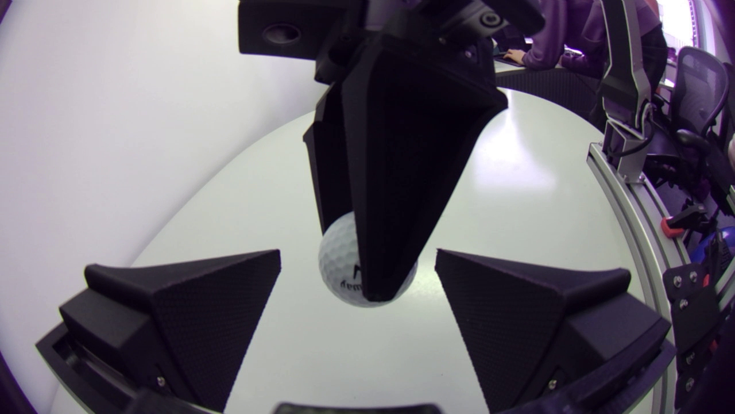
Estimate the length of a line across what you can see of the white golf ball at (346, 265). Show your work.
Physical span ≈ 3.6 cm
Edge pixels: (329, 226), (364, 306)
Span in the image = sqrt((364 - 329)^2 + (306 - 226)^2) = 87 px
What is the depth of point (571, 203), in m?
0.275
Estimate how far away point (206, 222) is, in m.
0.473
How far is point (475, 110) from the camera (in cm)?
7.7
